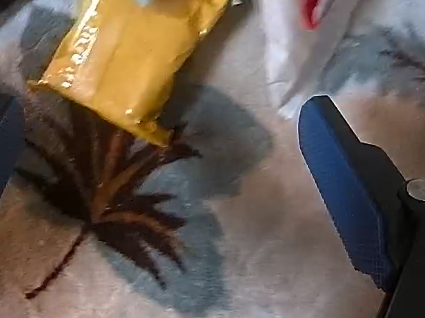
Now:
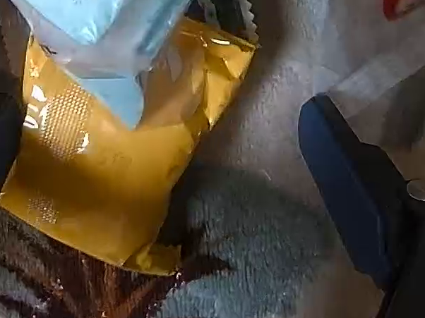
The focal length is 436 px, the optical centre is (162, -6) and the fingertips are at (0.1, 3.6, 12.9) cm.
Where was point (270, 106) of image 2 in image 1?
[243, 50]
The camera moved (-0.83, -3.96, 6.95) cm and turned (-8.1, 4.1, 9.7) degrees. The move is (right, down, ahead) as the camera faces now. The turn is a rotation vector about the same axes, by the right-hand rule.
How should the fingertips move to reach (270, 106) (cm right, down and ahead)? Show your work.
Match in image 1: (243, 50)
Lens distortion: small
Without the rotation = (243, 50) rotated by (8.1, -4.1, -9.7) degrees = (214, -24)
Parallax in y = -24 - 106 = -130 px
Pixels from centre = -24 - (-6) = -18 px
Depth = (focal length × move down - pixels from centre × move ahead) / parallax = (436 × (-3.96) - (-18) × 6.95) / (-130) = (-1726.56 - (-125.1)) / (-130) = -1601.46 / (-130) = 12.3 cm
Right of the camera ≈ 3.2 cm
Down from the camera ≈ 3.3 cm
From the fingertips = (right, down, depth) - fingertips = (3.2, 3.3, 12.3) - (0.1, 3.6, 12.9) = (3.1, -0.3, -0.6) cm
Between the fingers? maybe
